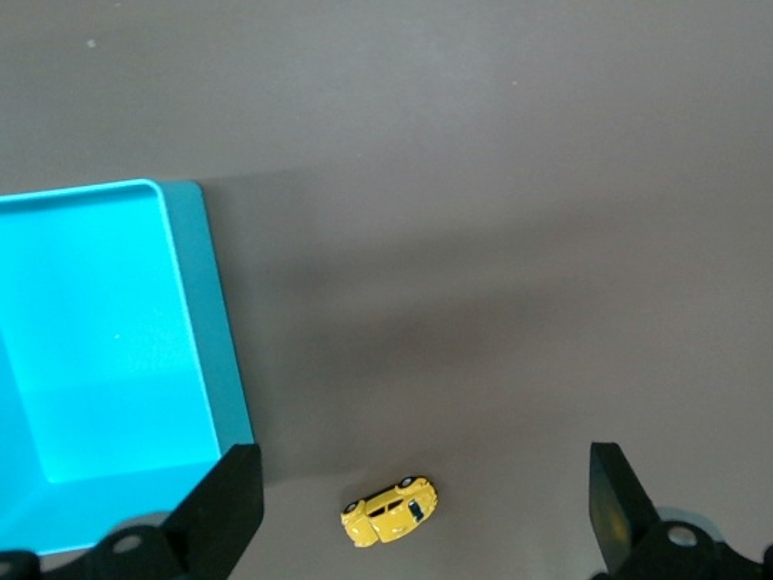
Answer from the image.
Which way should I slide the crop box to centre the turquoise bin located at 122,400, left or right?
left
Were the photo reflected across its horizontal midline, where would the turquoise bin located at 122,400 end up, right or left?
left
